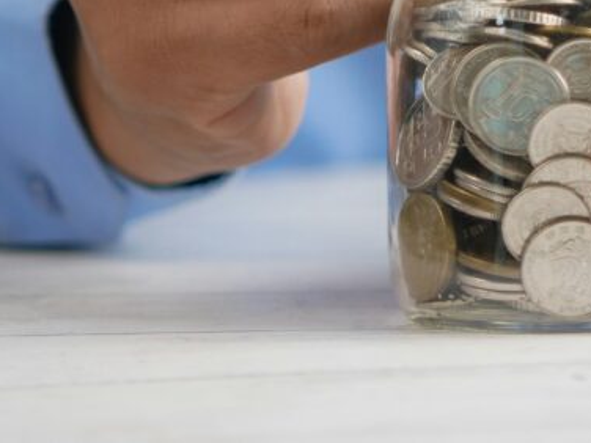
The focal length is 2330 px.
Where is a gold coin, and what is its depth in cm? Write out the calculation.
Pixel: (425, 247)
Opposite edges: (422, 194), (429, 300)
Size in the image = sqrt((429 - 422)^2 + (300 - 194)^2) = 106 px
True size: about 2.5 cm
Distance from the camera = focal length * true size / size in the image = 2330 * 2.5 / 106 = 55.0 cm
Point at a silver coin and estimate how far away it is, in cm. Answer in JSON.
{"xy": [569, 267], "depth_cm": 53.4}
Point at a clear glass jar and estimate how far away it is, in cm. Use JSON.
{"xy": [525, 93], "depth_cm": 52.8}
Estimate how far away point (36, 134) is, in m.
0.685
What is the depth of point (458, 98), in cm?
53.6
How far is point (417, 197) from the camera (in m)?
0.550
